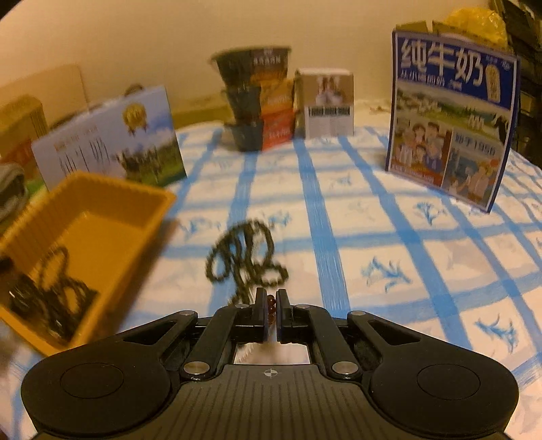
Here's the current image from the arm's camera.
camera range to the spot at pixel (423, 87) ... 30.8 cm
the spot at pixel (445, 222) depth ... 31.0 cm
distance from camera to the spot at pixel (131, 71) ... 96.6 cm
